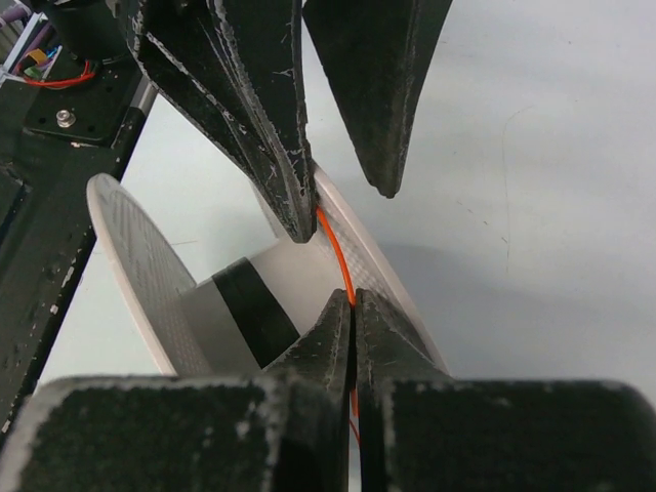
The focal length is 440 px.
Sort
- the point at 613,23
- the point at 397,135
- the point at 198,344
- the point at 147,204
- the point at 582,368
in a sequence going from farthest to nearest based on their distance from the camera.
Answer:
1. the point at 613,23
2. the point at 147,204
3. the point at 582,368
4. the point at 198,344
5. the point at 397,135

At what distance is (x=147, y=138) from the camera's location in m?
0.371

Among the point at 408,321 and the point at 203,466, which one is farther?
the point at 408,321

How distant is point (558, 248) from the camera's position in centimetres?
33.7

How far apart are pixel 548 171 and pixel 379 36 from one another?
284 mm

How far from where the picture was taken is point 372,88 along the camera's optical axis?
15.0 cm

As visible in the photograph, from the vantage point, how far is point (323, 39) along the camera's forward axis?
0.528ft

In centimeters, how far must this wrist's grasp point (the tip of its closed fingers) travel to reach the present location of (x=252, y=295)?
5.4

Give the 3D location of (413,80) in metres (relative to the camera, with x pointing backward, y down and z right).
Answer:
(-0.137, -0.052, 0.027)

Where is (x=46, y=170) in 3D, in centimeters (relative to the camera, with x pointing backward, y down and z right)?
(-35.6, -5.9, -21.9)

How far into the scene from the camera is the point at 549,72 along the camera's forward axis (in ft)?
1.320

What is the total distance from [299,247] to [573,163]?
29.0 centimetres

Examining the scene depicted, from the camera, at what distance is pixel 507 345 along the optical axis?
0.309 m

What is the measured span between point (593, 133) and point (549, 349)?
0.203m

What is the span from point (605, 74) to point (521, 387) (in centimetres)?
47.9

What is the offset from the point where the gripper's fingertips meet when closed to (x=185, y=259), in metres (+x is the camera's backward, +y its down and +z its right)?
(-0.182, -0.008, -0.114)

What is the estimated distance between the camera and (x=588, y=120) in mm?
382

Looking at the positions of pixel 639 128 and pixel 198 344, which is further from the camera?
pixel 639 128

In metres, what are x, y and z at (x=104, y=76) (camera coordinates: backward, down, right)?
(-0.382, -0.143, -0.189)

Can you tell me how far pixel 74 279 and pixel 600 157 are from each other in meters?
0.433

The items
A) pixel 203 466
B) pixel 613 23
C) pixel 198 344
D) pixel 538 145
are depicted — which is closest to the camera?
pixel 203 466

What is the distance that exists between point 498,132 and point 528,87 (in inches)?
2.45

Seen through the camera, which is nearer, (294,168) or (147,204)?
(294,168)

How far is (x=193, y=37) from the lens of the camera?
4.89 inches

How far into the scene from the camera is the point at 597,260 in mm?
333

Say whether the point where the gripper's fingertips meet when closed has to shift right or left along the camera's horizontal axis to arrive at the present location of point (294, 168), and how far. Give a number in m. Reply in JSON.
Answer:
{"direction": "left", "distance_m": 0.018}

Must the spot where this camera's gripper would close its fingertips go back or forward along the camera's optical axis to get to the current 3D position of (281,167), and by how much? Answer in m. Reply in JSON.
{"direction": "back", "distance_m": 0.021}
